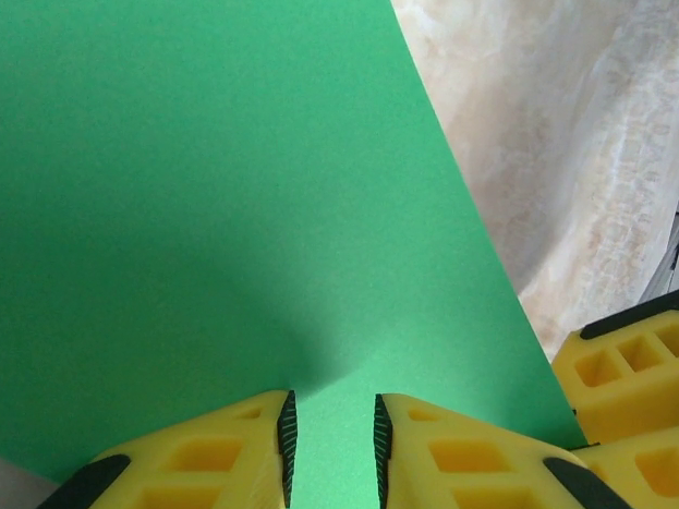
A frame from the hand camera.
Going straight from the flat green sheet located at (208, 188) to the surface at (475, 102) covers 8 centimetres.
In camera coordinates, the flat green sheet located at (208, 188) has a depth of 7 centimetres.
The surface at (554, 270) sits 21 centimetres from the camera.
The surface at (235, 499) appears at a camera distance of 5 centimetres.
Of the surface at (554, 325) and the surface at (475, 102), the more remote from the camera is the surface at (554, 325).
